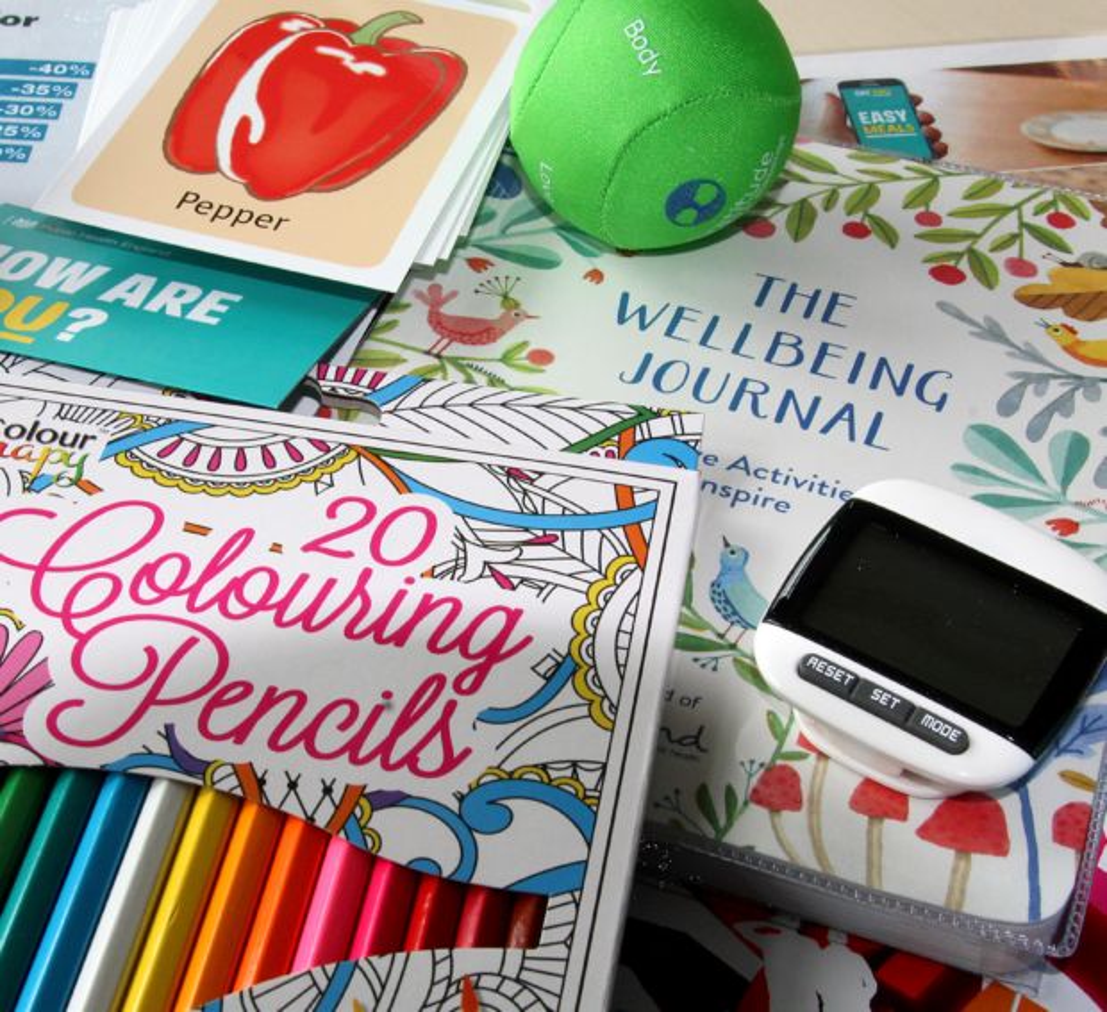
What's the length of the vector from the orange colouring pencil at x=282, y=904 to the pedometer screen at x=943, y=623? I'd say 11.8 cm.
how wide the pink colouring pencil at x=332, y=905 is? 0.7 cm, roughly.
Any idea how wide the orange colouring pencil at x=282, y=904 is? Around 0.7 cm, I'd say.
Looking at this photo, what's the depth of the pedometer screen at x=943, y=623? That's 24.4 cm.
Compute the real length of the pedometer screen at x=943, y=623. Somewhere around 4.2 cm.
